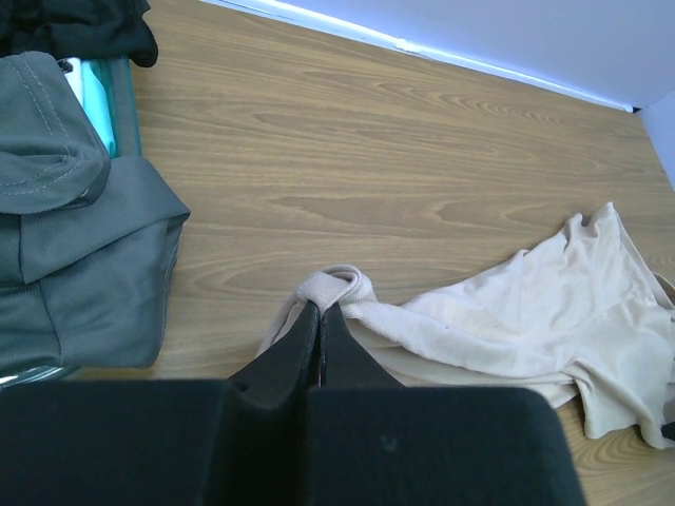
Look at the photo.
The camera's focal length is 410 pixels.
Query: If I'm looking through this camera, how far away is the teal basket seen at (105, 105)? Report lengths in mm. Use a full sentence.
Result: Seen from the camera, the teal basket seen at (105, 105) lies at a depth of 259 mm.
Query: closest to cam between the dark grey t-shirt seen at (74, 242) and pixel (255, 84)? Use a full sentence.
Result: Of the dark grey t-shirt seen at (74, 242) and pixel (255, 84), the lower depth value goes to the dark grey t-shirt seen at (74, 242).
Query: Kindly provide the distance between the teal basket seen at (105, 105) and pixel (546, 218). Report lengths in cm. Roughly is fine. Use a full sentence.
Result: The straight-line distance between the teal basket seen at (105, 105) and pixel (546, 218) is 51 cm.
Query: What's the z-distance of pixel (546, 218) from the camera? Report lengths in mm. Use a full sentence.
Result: Pixel (546, 218) is at a depth of 542 mm.
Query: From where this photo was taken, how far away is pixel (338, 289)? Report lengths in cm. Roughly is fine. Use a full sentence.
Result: From the lens, pixel (338, 289) is about 15 cm away.
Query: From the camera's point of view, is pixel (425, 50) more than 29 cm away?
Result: Yes
